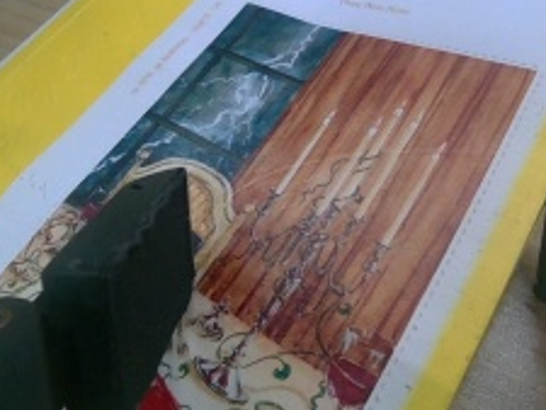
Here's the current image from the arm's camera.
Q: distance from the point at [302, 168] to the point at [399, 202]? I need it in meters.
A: 0.019 meters
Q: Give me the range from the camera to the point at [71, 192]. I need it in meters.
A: 0.108 meters
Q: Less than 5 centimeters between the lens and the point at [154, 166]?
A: nope
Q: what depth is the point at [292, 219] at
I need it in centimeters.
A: 9.2 centimeters
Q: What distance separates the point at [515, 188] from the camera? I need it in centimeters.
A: 8.1 centimeters
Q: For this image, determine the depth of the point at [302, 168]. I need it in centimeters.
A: 9.6 centimeters
